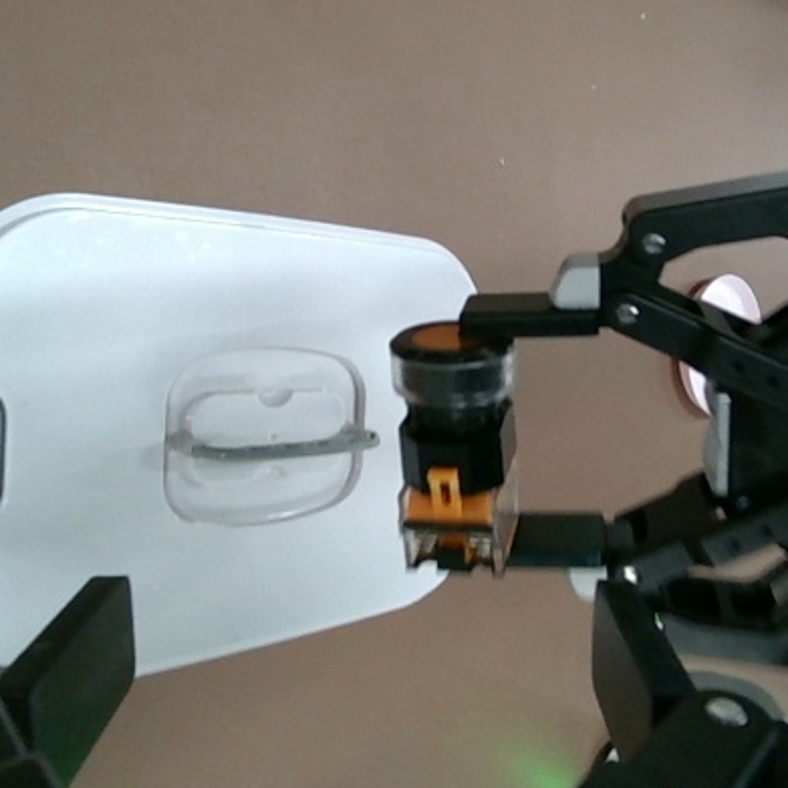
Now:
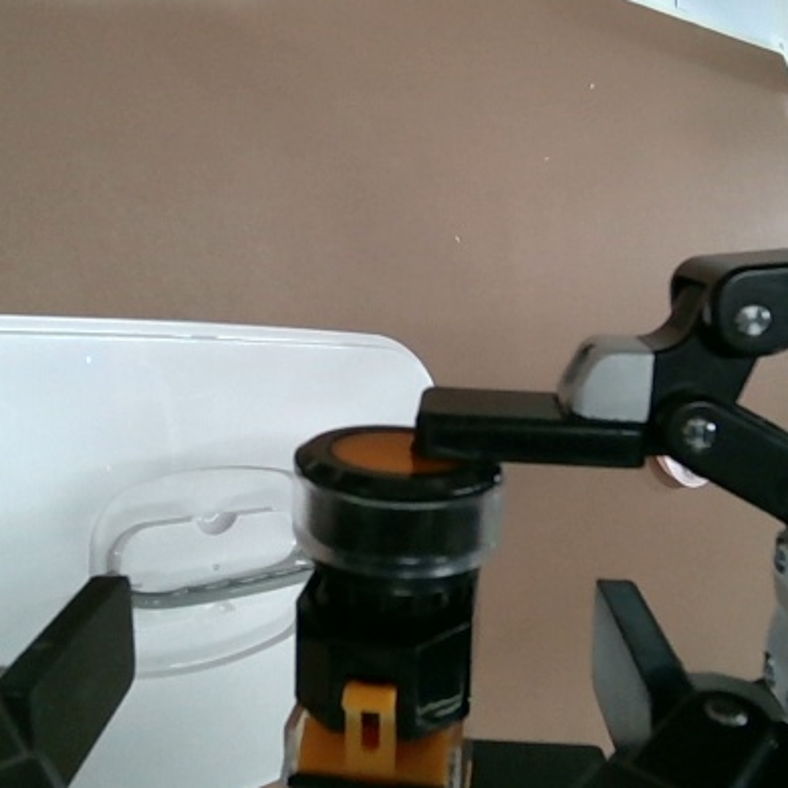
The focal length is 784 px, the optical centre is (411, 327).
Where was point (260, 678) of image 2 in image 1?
[311, 536]
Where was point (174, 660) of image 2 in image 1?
[235, 514]
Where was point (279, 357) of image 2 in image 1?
[334, 252]
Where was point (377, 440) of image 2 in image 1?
moved
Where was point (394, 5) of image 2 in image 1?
out of view
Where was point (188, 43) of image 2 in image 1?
out of view
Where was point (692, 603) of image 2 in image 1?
hidden
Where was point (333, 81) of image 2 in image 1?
[389, 0]
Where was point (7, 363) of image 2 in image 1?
[98, 238]
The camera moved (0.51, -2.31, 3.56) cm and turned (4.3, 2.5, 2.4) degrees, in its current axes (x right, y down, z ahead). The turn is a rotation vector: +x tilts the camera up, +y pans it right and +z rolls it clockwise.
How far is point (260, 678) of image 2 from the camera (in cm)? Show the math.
Same point in image 1: (311, 536)
Lens distortion: small
Corrected for the turn = (311, 536) rotated by (-4.3, -2.5, -2.4) degrees = (284, 607)
Disparity in y = 607 - 678 = -71 px
Pixels from centre = 607 - 327 = 280 px
Depth = (focal length * move down - pixels from centre * move ahead) / disparity = (784 * (-2.31) - 280 * 3.56) / (-71) = (-1811.04 - 996.8) / (-71) = -2807.84 / (-71) = 39.5 cm
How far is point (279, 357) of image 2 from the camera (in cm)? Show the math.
Same point in image 1: (334, 252)
Lens distortion: small
Corrected for the turn = (334, 252) rotated by (-4.3, -2.5, -2.4) degrees = (298, 315)
Disparity in y = 315 - 357 = -42 px
Pixels from centre = 315 - 327 = -12 px
Depth = (focal length * move down - pixels from centre * move ahead) / disparity = (784 * (-2.31) - (-12) * 3.56) / (-42) = (-1811.04 - (-42.72)) / (-42) = -1768.32 / (-42) = 42.1 cm
